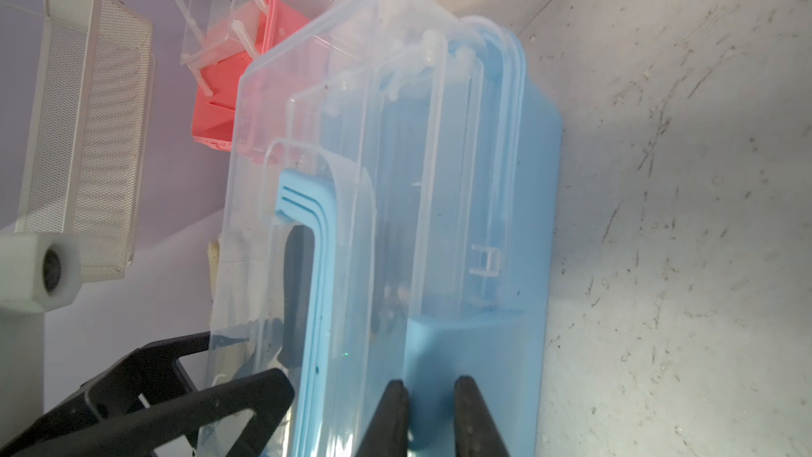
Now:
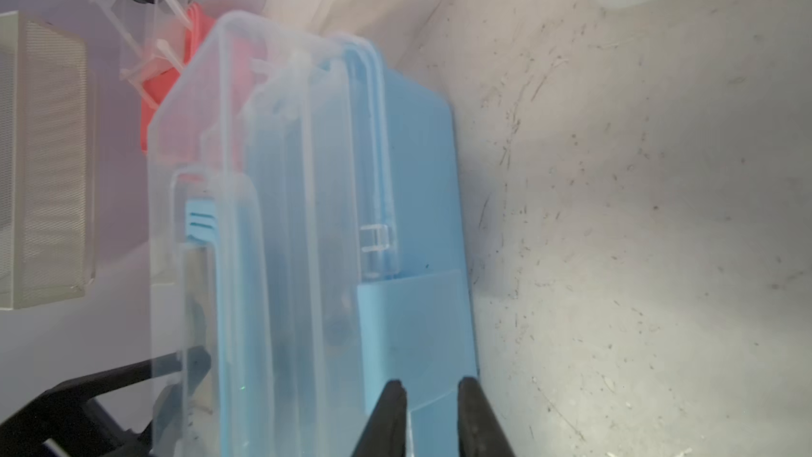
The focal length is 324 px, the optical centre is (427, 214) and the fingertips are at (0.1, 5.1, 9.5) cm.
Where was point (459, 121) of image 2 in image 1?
[579, 120]
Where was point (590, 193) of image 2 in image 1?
[777, 209]
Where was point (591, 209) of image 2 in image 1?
[778, 229]
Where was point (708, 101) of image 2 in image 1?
out of view
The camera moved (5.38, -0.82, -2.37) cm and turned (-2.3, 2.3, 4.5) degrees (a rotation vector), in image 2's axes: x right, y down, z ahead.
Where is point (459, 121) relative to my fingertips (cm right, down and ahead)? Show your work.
In image 1: (579, 120)
Lens distortion: small
Without the rotation = (579, 120) rotated by (2.3, -2.3, -4.5) degrees = (557, 96)
Disparity in x = 557 - 459 = 98 px
Pixels from centre = 557 - 427 = 130 px
Depth = (focal length * move right - pixels from centre * move ahead) / disparity = (324 * 5.38 - 130 * (-2.37)) / 98 = (1743.12 - (-308.1)) / 98 = 2051.22 / 98 = 20.9 cm
Right of the camera ≈ 2.0 cm
Down from the camera ≈ -5.5 cm
Offset = (right, down, depth) - fingertips = (2.0, -5.5, 20.9) - (0.1, 5.1, 9.5) = (1.9, -10.6, 11.4) cm
Between the fingers? no
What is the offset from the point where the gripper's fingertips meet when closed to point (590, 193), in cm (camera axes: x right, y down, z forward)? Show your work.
In image 1: (777, 209)
Lens distortion: small
Without the rotation = (777, 209) rotated by (2.3, -2.3, -4.5) degrees = (749, 171)
Disparity in x = 749 - 590 = 159 px
Pixels from centre = 749 - 427 = 322 px
Depth = (focal length * move right - pixels from centre * move ahead) / disparity = (324 * 5.38 - 322 * (-2.37)) / 159 = (1743.12 - (-763.14)) / 159 = 2506.26 / 159 = 15.8 cm
Right of the camera = (x - centre x) * depth / focal length = (590 - 427) * 15.8 / 324 = 7.9 cm
Down from the camera = (y - centre y) * depth / focal length = (193 - 214) * 15.8 / 324 = -1.0 cm
Offset = (right, down, depth) - fingertips = (7.9, -1.0, 15.8) - (0.1, 5.1, 9.5) = (7.8, -6.1, 6.3) cm
Between the fingers? no
